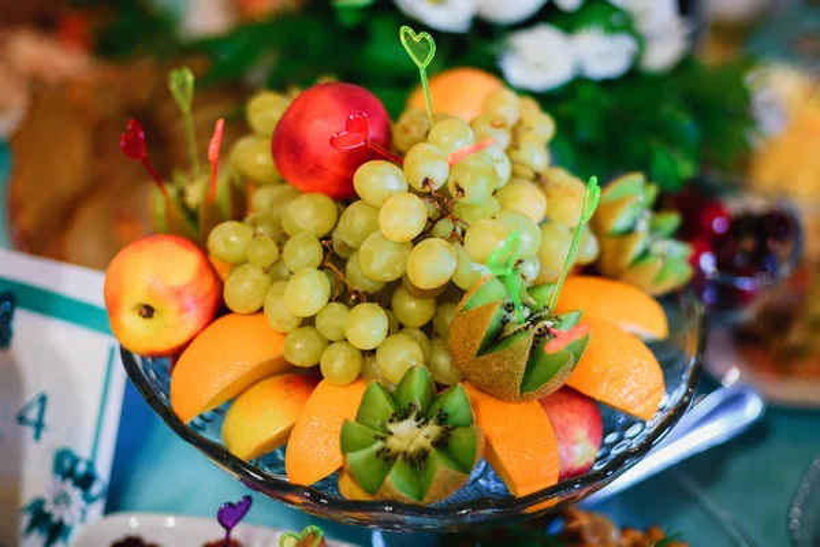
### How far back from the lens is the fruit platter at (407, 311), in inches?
19.0 in

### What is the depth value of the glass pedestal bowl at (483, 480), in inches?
19.0 in

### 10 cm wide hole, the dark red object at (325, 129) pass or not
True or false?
True

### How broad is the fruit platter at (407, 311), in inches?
10.7 in

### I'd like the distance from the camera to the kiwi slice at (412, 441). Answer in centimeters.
44.2 cm

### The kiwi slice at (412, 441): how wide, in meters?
0.051 m

